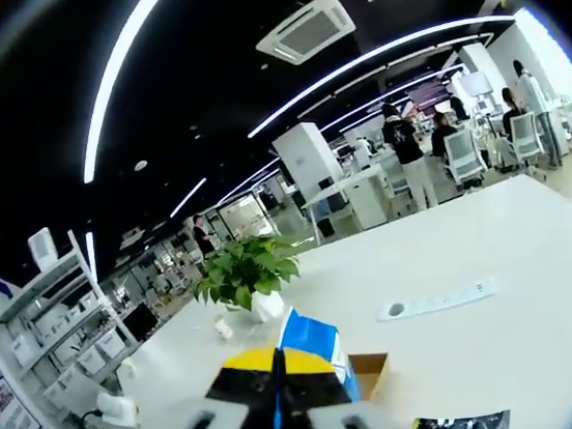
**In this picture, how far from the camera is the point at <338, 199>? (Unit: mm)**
About 4396 mm

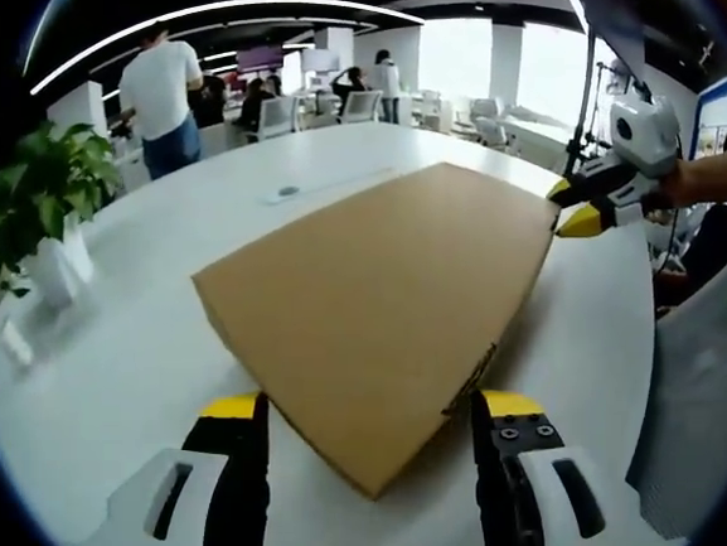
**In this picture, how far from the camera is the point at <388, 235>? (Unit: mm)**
About 160 mm

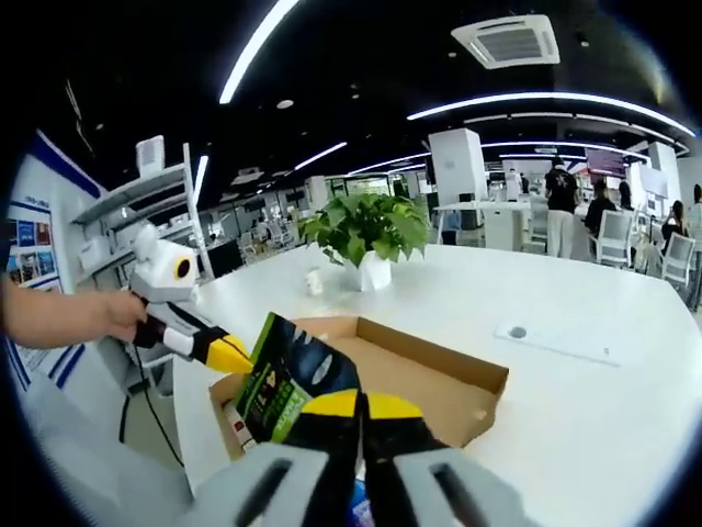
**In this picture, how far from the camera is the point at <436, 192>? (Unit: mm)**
About 5196 mm

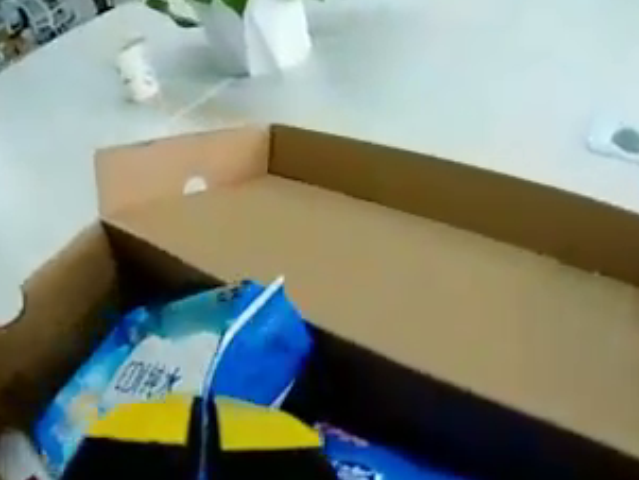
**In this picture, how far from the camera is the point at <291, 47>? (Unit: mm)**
About 563 mm

